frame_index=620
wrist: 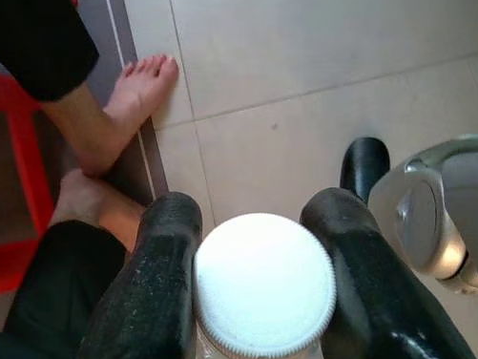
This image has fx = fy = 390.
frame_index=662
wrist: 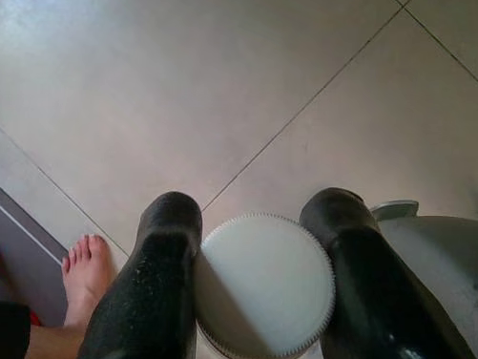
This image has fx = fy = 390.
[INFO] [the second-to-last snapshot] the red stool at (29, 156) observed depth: 23.7 inches
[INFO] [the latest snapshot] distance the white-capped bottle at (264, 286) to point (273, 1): 23.3 inches
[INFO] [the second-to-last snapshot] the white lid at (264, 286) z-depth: 2.8 inches
